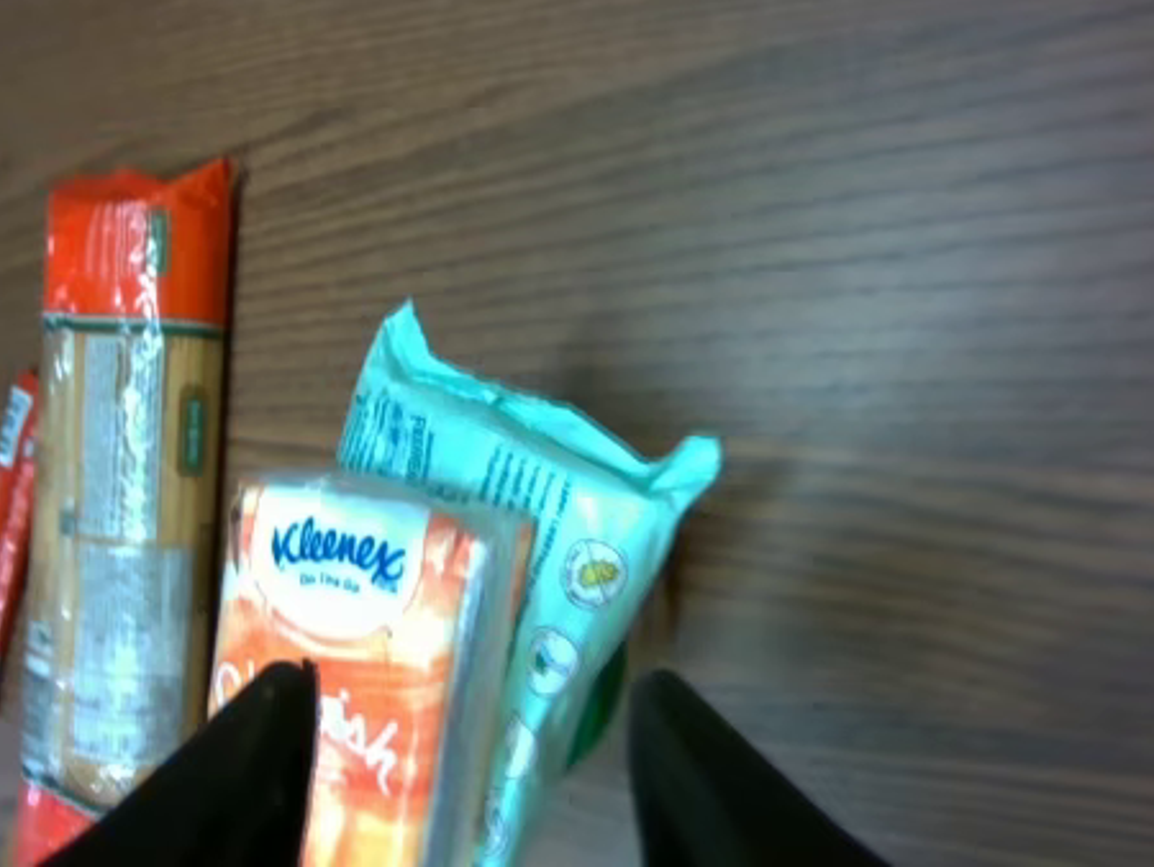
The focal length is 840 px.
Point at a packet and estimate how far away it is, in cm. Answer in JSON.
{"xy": [367, 573], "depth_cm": 14.4}
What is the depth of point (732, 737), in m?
0.074
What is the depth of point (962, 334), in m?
0.225
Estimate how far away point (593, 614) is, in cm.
15.4
